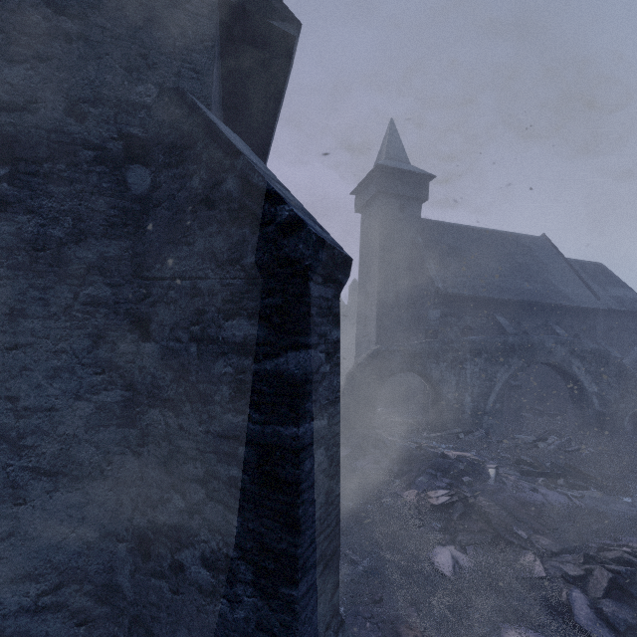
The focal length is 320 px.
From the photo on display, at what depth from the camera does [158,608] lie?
7.05 ft

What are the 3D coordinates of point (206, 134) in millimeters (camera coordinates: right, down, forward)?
(-783, -1284, 2227)

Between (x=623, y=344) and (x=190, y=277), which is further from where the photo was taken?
(x=623, y=344)

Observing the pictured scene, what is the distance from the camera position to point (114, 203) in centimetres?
243

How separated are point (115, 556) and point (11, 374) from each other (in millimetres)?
1509

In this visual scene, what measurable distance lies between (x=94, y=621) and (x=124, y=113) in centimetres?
377

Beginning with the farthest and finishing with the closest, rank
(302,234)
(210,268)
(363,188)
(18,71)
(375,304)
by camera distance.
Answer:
(363,188) → (375,304) → (18,71) → (210,268) → (302,234)

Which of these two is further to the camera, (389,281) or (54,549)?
(389,281)

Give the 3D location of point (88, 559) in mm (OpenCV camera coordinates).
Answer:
(-1664, 1744, 2301)

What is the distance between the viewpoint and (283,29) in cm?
282

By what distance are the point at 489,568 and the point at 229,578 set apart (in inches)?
234

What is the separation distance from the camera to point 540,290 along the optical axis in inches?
836

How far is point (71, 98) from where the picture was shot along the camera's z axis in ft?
7.80

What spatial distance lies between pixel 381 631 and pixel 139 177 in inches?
241

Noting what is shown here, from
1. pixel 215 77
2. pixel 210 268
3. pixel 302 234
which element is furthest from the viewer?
pixel 215 77

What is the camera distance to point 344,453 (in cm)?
1111

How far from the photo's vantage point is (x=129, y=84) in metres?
2.48

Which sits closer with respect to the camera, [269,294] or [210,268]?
[269,294]

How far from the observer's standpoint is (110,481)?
2354 mm

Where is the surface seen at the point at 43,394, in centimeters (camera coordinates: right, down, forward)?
(-196, 54, 227)

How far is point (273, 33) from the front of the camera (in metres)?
2.88

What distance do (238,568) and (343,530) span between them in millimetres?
5896

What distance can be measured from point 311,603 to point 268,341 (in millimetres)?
1581
